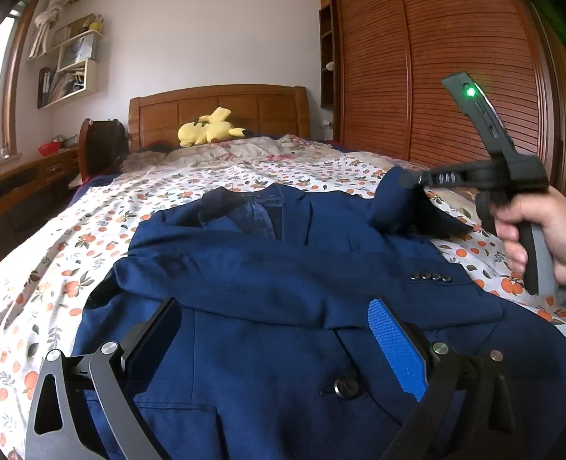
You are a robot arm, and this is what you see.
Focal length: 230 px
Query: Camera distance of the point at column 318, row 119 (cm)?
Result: About 193.4 cm from the camera.
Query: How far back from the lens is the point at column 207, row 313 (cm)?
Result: It's roughly 20.0 cm from the lens.
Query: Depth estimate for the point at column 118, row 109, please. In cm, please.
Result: 135.0 cm or so.
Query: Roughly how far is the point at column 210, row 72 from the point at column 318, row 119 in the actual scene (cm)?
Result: ~104.4 cm
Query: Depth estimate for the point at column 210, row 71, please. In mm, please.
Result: The point at column 210, row 71 sits about 1496 mm away.
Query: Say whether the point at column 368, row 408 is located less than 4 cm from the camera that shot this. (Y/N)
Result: N
